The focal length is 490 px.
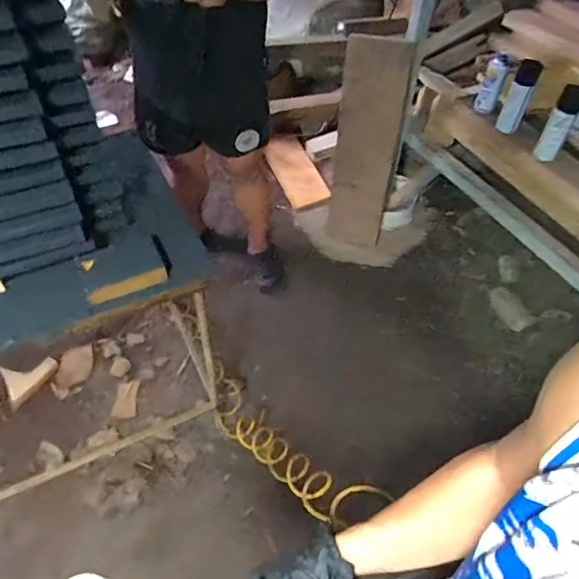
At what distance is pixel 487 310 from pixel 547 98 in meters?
0.863

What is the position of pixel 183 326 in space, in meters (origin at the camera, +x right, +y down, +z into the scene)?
(-0.403, 0.139, 1.874)

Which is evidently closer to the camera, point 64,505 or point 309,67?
point 64,505

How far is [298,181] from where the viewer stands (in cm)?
242.3

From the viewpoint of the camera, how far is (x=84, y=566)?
140.0 cm

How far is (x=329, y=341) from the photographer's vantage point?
181.6 cm

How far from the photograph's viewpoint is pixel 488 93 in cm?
169.6

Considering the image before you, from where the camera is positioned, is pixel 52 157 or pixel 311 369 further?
pixel 311 369

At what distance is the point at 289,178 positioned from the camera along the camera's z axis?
242.0cm

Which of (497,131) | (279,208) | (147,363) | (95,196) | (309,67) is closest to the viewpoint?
(95,196)

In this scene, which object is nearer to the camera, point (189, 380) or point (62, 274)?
point (62, 274)

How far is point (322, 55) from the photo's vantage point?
2.579m

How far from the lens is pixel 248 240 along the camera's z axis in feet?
7.230

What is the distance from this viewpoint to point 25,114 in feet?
2.730

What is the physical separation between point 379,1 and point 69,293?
7.485 feet

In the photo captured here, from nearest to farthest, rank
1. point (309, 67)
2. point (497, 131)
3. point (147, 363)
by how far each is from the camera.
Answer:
point (497, 131)
point (147, 363)
point (309, 67)

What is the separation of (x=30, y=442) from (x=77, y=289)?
875mm

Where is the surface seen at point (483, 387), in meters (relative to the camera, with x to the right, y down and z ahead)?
(0.723, 0.367, 1.842)

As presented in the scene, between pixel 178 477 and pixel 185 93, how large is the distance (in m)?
1.206

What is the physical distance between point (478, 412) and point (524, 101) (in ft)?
3.552

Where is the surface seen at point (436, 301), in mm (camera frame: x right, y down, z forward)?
(599, 50, 2009)

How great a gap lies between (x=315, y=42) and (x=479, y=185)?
50.69 inches

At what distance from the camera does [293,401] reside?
182.9 centimetres
